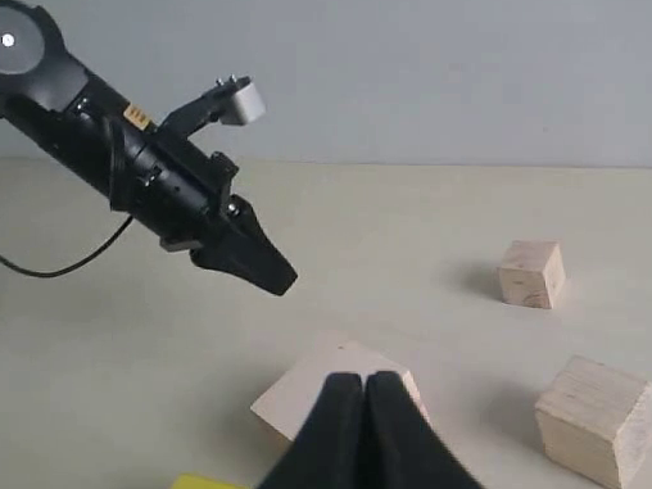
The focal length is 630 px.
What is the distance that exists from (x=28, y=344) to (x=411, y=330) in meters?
0.50

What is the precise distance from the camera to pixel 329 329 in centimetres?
59.8

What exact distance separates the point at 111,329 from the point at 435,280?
1.283ft

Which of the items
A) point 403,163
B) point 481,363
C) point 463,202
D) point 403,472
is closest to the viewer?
point 403,472

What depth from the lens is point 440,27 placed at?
67.3 cm

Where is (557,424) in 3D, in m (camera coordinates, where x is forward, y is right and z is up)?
(0.371, 0.137, -0.107)

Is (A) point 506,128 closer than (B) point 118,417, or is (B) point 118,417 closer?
(B) point 118,417

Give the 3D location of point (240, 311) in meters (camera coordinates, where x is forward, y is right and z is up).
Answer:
(0.682, -0.091, -0.071)

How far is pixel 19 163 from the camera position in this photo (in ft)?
5.16

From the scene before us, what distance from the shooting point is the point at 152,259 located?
865 millimetres

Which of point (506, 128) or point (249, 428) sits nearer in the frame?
point (249, 428)

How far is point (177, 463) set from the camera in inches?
20.82

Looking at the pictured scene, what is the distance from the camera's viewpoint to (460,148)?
0.76 meters

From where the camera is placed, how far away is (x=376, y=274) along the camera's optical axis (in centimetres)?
64.3

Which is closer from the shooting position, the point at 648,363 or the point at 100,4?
the point at 648,363

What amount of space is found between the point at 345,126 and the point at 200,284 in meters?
0.29

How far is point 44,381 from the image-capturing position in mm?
711

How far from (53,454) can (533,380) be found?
43.5cm

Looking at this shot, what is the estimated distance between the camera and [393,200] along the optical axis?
75.7 centimetres

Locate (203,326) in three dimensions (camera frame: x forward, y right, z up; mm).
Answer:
(682, -130, -88)

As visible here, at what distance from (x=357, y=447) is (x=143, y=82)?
107.8 cm

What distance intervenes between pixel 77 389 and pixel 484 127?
524 millimetres

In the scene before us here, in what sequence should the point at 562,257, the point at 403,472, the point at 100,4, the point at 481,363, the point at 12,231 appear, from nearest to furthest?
the point at 403,472, the point at 481,363, the point at 562,257, the point at 100,4, the point at 12,231
